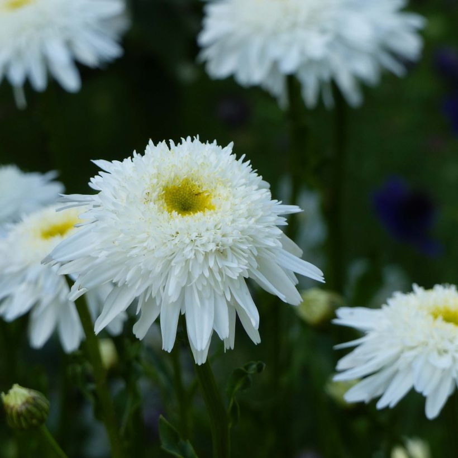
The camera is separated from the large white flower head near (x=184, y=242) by 13.6 inches.
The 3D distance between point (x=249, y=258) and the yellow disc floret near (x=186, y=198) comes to 1.2 inches.
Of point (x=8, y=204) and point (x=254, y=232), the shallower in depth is point (x=254, y=232).
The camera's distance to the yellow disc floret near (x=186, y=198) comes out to 14.2 inches.
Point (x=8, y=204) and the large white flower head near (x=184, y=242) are 6.8 inches apart.
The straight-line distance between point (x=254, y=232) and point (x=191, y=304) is 1.1 inches.
